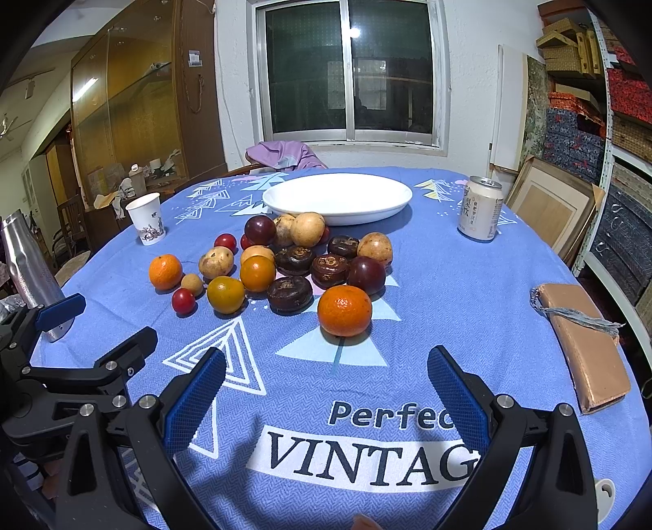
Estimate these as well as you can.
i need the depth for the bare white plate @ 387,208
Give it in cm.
32.4
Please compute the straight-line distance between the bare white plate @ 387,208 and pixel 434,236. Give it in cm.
8.7
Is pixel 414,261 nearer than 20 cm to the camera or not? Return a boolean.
false
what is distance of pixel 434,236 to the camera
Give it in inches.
13.6
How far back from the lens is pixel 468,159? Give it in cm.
121.6
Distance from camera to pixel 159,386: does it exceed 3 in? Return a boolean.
true
